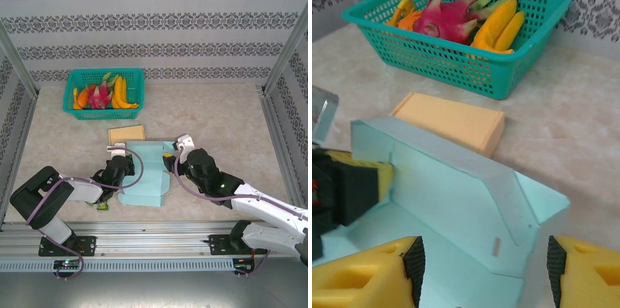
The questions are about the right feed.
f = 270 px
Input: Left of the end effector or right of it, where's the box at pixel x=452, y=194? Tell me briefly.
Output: Left, I think.
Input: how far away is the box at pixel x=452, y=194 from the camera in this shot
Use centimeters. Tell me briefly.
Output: Depth: 23.6cm.
